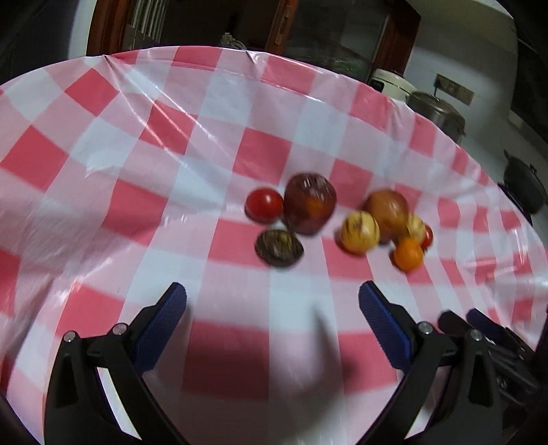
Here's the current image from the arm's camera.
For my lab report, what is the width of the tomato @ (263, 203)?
approx. 3.9 cm
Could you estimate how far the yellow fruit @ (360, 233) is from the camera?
approx. 20.4 cm
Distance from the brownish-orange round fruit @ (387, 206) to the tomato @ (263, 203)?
approx. 14.4 cm
